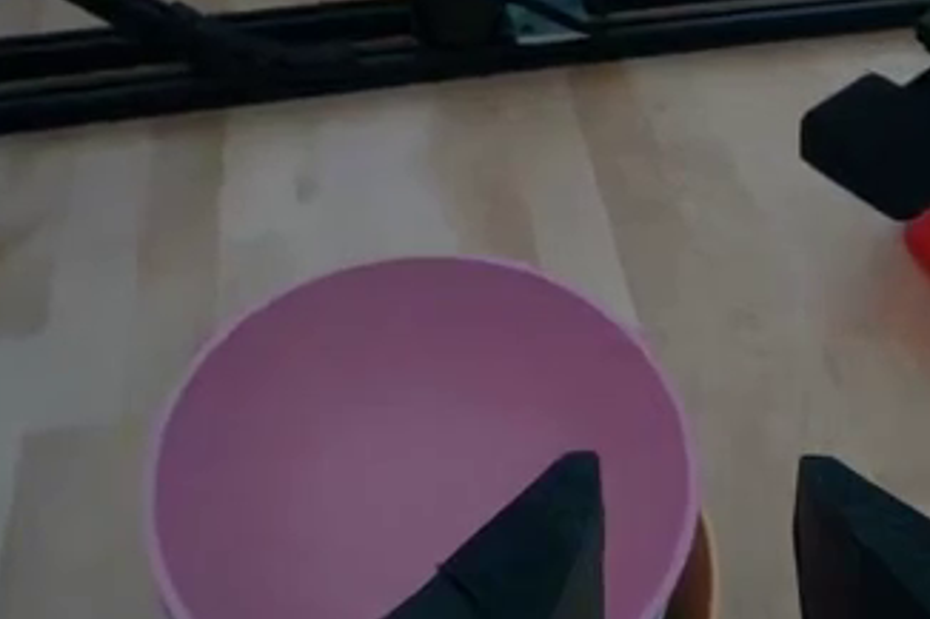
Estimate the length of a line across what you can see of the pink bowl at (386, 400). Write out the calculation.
Real size ~ 14.8 cm
Edge pixels: (153, 475), (689, 456)
Apparent size = sqrt((689 - 153)**2 + (475 - 456)**2) = 536 px
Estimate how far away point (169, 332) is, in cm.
47.8
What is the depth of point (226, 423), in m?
0.274
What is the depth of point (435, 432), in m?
0.319
